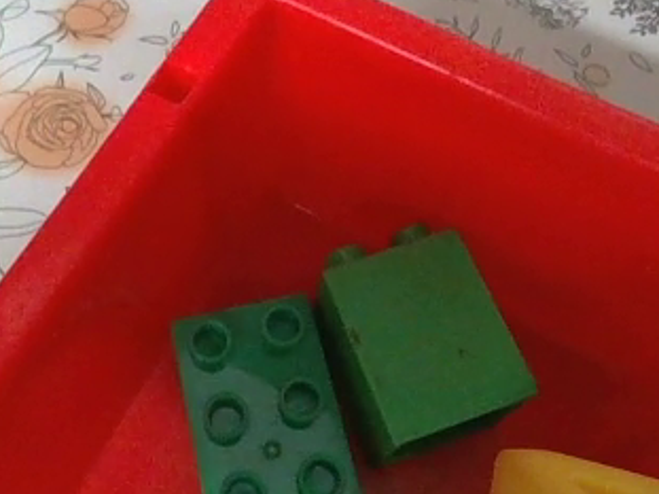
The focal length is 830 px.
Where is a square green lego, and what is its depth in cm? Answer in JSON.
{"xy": [426, 342], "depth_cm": 16.7}
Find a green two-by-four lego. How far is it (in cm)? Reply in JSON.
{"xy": [276, 463], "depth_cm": 16.7}
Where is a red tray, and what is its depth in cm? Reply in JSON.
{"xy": [68, 350], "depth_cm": 14.0}
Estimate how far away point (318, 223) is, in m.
0.212
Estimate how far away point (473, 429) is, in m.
0.181
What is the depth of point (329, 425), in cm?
17.0
